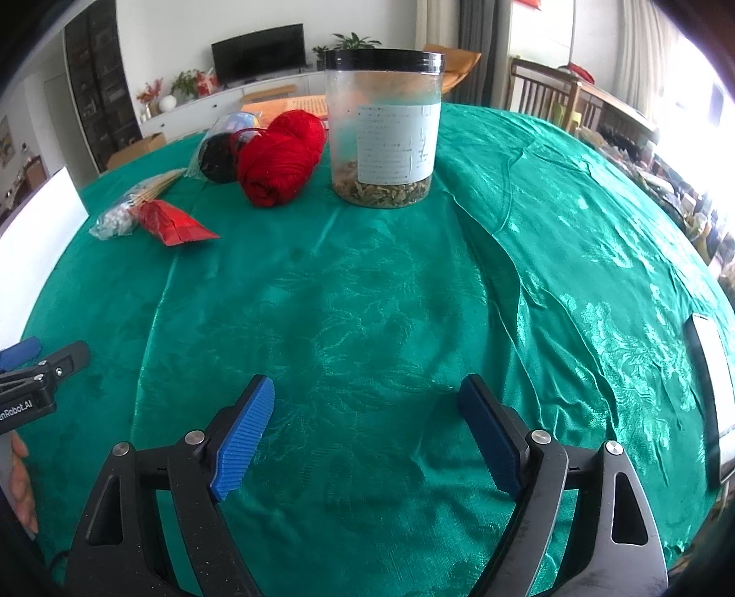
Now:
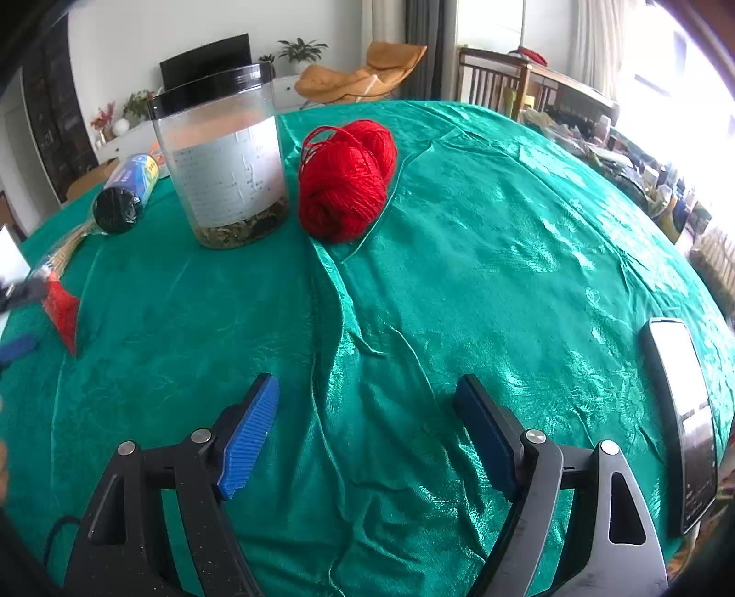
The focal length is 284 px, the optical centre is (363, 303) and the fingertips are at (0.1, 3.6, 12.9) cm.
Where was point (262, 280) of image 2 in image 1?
[428, 239]
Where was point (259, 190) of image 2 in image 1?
[424, 161]
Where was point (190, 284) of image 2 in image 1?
[347, 232]
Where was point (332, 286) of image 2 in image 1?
[501, 250]
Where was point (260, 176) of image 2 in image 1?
[428, 149]
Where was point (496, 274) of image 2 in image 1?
[596, 263]
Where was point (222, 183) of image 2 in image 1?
[399, 145]
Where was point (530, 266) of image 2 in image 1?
[614, 261]
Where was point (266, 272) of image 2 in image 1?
[430, 232]
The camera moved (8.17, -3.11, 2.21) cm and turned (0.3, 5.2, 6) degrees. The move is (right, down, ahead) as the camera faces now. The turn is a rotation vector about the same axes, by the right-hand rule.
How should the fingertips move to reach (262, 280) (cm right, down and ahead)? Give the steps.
In image 1: (428, 239)
Lens distortion: small
With the camera's turn undone = (428, 239) rotated by (-0.3, -5.2, -6) degrees = (395, 237)
Parallax in x = 395 - 262 = 133 px
Pixels from centre = 395 - 363 = 32 px
Depth = (focal length * move right - pixels from centre * move ahead) / parallax = (284 * 8.17 - 32 * 2.21) / 133 = (2320.28 - 70.72) / 133 = 2249.56 / 133 = 16.9 cm
Right of the camera ≈ -6.3 cm
Down from the camera ≈ -1.4 cm
From the fingertips = (right, down, depth) - fingertips = (-6.3, -1.4, 16.9) - (0.1, 3.6, 12.9) = (-6.4, -5.0, 4.0) cm
Between the fingers? no
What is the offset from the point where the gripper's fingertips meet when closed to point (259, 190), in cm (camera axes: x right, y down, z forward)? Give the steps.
In image 1: (424, 161)
Lens distortion: too large to triangulate
Depth by eye ≈ 16.3 cm
Right of the camera ≈ -6.7 cm
Down from the camera ≈ -7.2 cm
From the fingertips = (right, down, depth) - fingertips = (-6.7, -7.2, 16.3) - (0.1, 3.6, 12.9) = (-6.8, -10.8, 3.4) cm
Between the fingers? no
